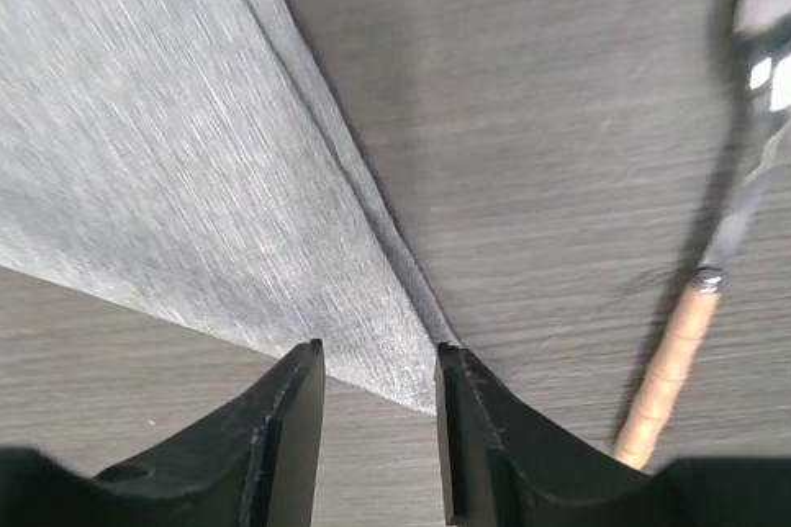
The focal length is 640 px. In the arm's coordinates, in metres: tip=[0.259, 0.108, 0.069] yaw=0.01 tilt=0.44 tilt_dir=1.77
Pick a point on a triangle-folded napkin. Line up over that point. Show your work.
Triangle-folded napkin: pixel (113, 107)
Where the gripper would land: (400, 270)
Error right in the picture ≈ -0.082 m
Error up in the picture ≈ 0.049 m
Picture right, in the arm's axes = (cos(yaw), sin(yaw)) = (cos(0.01), sin(0.01)) = (1.000, 0.010)
Picture up, in the arm's axes = (-sin(yaw), cos(yaw)) = (-0.010, 1.000)
Move = error right × picture right + error up × picture up = -0.082 × (1.000, 0.010) + 0.049 × (-0.010, 1.000) = (-0.082, 0.048) m
New position = tip + move = (0.259, 0.108) + (-0.082, 0.048) = (0.177, 0.156) m
Length of the move = √((-0.082)² + 0.048²) = 0.095 m
Lined up already (within 0.02 m)? 0.095 ≥ 0.02, so no
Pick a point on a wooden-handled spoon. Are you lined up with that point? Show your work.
Wooden-handled spoon: pixel (713, 274)
Where the gripper would land: (400, 270)
Error right in the picture ≈ 0.091 m
Error up in the picture ≈ 0.006 m
Picture right, in the arm's axes = (cos(yaw), sin(yaw)) = (cos(0.01), sin(0.01)) = (1.000, 0.010)
Picture up, in the arm's axes = (-sin(yaw), cos(yaw)) = (-0.010, 1.000)
Move = error right × picture right + error up × picture up = 0.091 × (1.000, 0.010) + 0.006 × (-0.010, 1.000) = (0.091, 0.007) m
New position = tip + move = (0.259, 0.108) + (0.091, 0.007) = (0.350, 0.115) m
Length of the move = √(0.091² + 0.007²) = 0.091 m
Lined up (within 0.02 m)? 0.091 ≥ 0.02, so no
